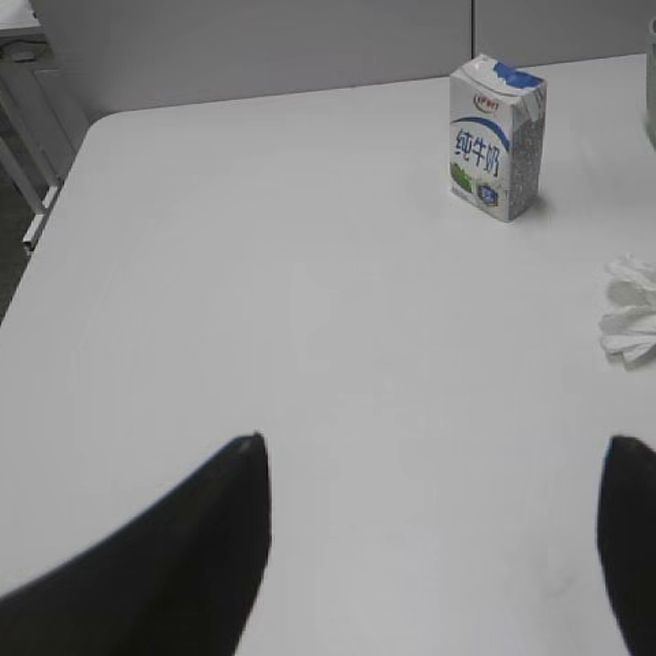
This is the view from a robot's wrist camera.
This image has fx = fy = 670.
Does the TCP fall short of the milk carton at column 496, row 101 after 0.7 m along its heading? No
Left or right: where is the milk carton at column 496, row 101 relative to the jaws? Right
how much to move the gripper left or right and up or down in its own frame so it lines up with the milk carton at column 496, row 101 Right by 0.049 m, up by 0.038 m
